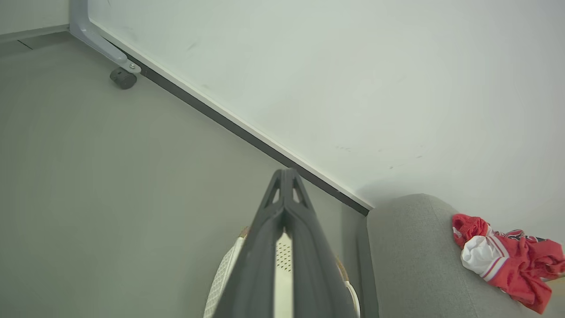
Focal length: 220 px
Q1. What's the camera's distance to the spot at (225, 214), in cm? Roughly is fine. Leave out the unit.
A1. 59

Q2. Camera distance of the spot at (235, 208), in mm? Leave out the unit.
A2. 618

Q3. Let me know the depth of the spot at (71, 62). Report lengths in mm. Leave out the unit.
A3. 553

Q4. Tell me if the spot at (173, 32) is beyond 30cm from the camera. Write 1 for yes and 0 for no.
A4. 1

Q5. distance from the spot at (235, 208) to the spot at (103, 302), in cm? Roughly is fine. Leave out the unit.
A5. 34

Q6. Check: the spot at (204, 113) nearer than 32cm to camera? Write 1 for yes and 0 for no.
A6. 0

